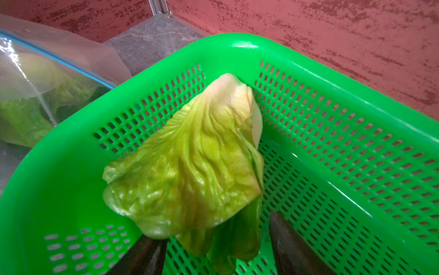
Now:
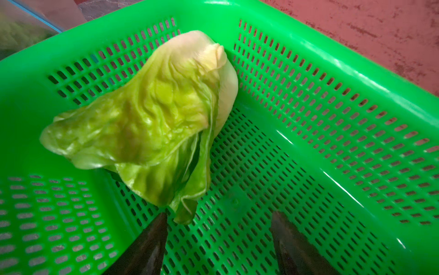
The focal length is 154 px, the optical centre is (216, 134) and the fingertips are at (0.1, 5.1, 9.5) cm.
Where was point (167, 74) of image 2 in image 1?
[209, 126]
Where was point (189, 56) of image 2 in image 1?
[224, 103]
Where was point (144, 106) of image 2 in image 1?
[194, 163]
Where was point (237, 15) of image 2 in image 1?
[258, 56]
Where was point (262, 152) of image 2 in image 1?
[289, 185]
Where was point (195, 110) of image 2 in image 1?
[243, 169]
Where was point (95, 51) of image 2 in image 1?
[133, 105]
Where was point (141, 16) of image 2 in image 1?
[171, 68]
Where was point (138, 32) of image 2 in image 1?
[169, 82]
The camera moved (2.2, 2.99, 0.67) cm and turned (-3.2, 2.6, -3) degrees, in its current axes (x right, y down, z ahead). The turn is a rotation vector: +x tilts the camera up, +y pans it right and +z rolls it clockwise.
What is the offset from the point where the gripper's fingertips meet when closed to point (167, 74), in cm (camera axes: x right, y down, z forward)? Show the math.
Same point in image 1: (209, 126)
Lens distortion: small, but non-square pixels can throw off triangulation
Estimated depth ≈ 10.7 cm
Right of the camera ≈ -3.4 cm
Down from the camera ≈ -3.9 cm
Offset = (right, down, depth) − fingertips = (-3.4, -3.9, 10.7) − (0.1, 5.1, 9.5) = (-3.5, -9.0, 1.2) cm
Between the fingers? no
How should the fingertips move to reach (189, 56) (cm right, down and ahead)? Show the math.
Same point in image 1: (224, 103)
Lens distortion: small, but non-square pixels can throw off triangulation
Estimated depth ≈ 12.5 cm
Right of the camera ≈ -2.2 cm
Down from the camera ≈ -5.9 cm
Offset = (right, down, depth) − fingertips = (-2.2, -5.9, 12.5) − (0.1, 5.1, 9.5) = (-2.3, -11.0, 3.0) cm
Between the fingers? no
